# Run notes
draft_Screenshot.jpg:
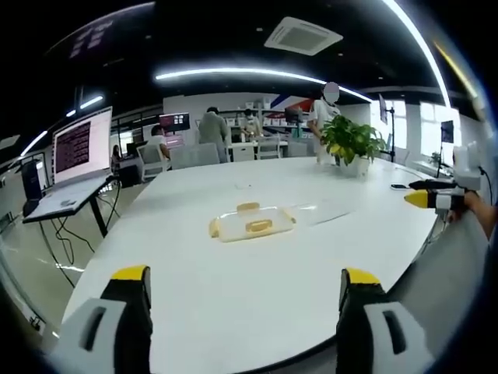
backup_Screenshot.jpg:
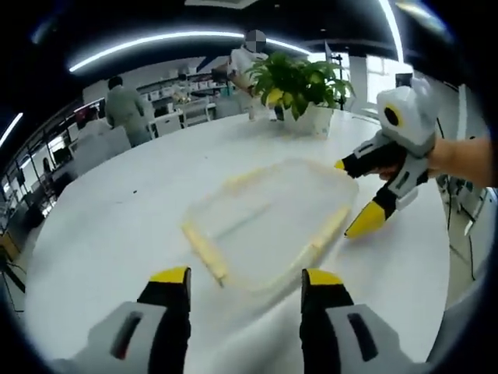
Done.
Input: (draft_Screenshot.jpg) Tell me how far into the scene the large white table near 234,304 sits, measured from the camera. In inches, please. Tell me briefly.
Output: 7.6 inches from the camera.
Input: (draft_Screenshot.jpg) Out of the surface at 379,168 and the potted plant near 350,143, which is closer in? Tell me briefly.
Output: The potted plant near 350,143, by the look of it.
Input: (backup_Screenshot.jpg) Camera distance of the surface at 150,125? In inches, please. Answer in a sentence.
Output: It's about 87.7 inches away.
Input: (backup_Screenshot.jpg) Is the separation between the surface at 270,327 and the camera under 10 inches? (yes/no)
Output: Yes
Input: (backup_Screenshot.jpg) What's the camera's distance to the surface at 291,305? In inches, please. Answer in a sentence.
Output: It's about 5.0 inches away.
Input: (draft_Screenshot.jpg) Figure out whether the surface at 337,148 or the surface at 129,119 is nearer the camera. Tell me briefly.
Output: the surface at 337,148
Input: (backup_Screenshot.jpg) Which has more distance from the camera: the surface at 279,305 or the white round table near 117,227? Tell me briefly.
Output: The white round table near 117,227.
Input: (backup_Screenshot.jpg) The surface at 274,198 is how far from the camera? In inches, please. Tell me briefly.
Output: Approximately 10.5 inches.
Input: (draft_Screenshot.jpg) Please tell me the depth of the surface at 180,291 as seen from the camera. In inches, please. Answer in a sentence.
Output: I'd estimate 8.3 inches.
